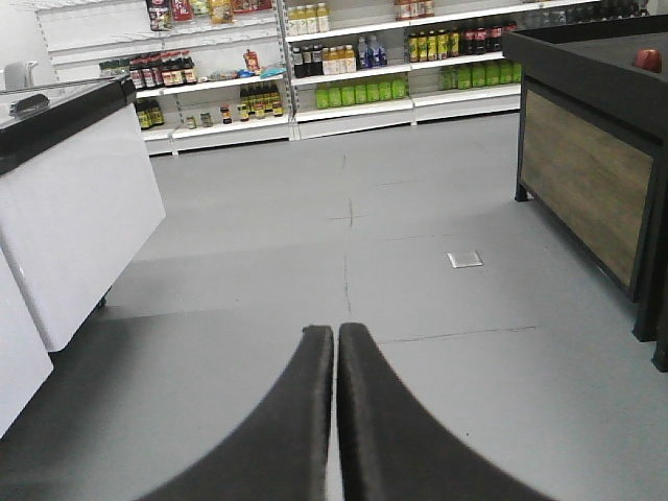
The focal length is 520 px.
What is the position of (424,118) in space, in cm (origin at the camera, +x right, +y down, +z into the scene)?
(70.3, -87.1, 388.0)

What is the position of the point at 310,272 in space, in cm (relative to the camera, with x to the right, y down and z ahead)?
(-8.1, 15.6, 208.2)

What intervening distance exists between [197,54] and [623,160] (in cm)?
341.6

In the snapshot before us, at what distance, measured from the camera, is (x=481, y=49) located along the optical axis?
149.49 inches

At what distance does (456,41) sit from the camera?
3816 mm

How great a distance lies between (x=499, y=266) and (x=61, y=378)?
1553 mm

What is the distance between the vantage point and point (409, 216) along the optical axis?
8.047 ft

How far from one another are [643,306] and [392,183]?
1.605 meters

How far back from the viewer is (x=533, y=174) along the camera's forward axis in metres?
2.196

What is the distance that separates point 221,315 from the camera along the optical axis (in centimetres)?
187.8

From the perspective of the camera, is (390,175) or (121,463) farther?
(390,175)

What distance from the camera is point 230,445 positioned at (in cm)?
7.2

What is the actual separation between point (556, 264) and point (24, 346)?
1.682 m

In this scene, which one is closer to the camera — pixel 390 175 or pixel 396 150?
pixel 390 175

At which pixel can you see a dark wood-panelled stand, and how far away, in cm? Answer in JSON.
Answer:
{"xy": [590, 177], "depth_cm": 167.1}

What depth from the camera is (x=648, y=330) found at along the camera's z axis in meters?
1.446

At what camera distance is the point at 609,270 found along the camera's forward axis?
5.300ft

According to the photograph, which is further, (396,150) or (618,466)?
(396,150)
